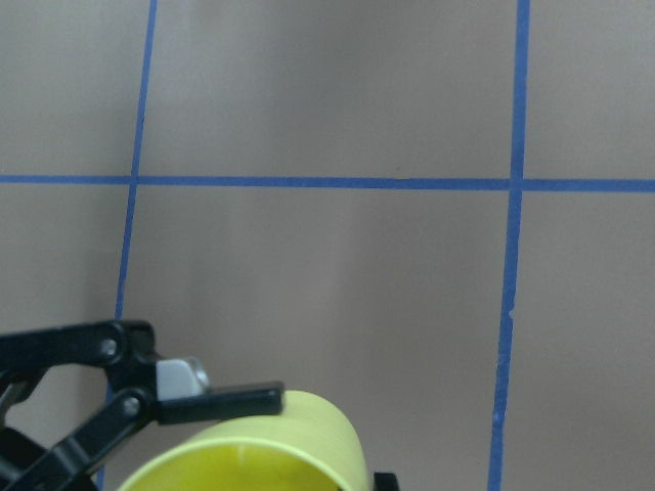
Question: Between point column 200, row 357 and point column 587, row 172, how far is it? I need it in cm. Use a full sentence.
Answer: A straight line from point column 587, row 172 to point column 200, row 357 would be 37.8 centimetres long.

Question: I'd like to know the distance between point column 424, row 172 and point column 538, row 29. I need it in cm. Use a full sentence.
Answer: The vector from point column 424, row 172 to point column 538, row 29 has a length of 15.1 centimetres.

Question: Judge whether point column 424, row 172 lies more than 30 centimetres away from the camera.
Answer: yes

Question: What distance is point column 10, row 355 from the camera at? I need it in cm. Use a full sentence.
Answer: From the viewpoint of this photo, point column 10, row 355 is 22.6 centimetres away.

Question: Point column 587, row 172 is how far from the camera? I need it in cm. Tell me briefly.
Answer: The depth of point column 587, row 172 is 36.9 centimetres.

Question: distance point column 323, row 59 and point column 10, row 355
I need it in cm. Use a full sentence.
Answer: The direct distance between point column 323, row 59 and point column 10, row 355 works out to 35.4 centimetres.

Question: distance camera point column 323, row 59
I need it in cm. Use a full sentence.
Answer: Looking through the camera, point column 323, row 59 is about 45.1 centimetres away.

Question: i need the depth for point column 517, row 26
I need it in cm. Tell me briefly.
Answer: Point column 517, row 26 sits 40.0 centimetres from the camera.

